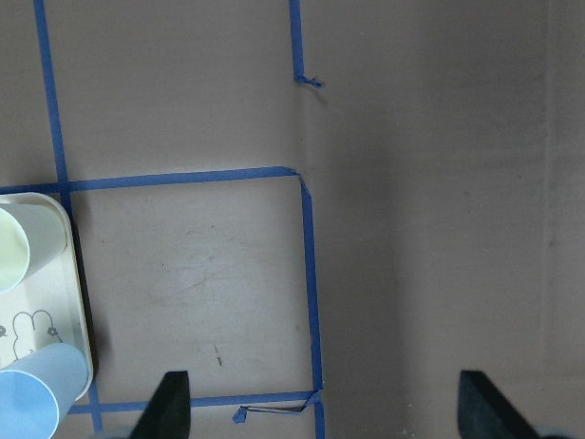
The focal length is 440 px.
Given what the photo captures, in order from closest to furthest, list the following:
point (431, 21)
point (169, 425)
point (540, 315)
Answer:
1. point (169, 425)
2. point (431, 21)
3. point (540, 315)

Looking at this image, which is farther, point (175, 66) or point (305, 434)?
point (305, 434)

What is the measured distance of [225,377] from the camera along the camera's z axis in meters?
0.469

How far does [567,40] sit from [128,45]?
41.8cm

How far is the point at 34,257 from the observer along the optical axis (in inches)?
14.81

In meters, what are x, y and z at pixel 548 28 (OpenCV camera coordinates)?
(0.243, -0.181, 0.416)

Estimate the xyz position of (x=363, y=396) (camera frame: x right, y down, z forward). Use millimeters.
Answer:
(76, 190, 471)

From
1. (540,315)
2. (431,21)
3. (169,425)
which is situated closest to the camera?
(169,425)

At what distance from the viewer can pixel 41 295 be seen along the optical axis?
457 millimetres

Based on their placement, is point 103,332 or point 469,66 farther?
point 103,332

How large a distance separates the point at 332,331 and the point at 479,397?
33.8cm

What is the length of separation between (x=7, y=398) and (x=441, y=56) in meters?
0.528

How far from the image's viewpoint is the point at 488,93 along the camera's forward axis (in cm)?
42.4

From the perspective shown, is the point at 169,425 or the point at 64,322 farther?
the point at 64,322

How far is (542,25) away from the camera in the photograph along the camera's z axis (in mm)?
415

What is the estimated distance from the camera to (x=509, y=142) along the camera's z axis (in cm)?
43.1

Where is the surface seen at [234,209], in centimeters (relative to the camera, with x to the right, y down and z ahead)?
(-5.9, -1.0, 44.3)

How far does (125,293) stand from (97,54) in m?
0.237

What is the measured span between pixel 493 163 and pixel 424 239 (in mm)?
100

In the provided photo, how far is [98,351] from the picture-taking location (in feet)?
1.532

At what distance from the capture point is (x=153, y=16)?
416mm

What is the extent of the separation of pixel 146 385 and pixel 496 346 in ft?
1.225

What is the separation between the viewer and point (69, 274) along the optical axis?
453 mm
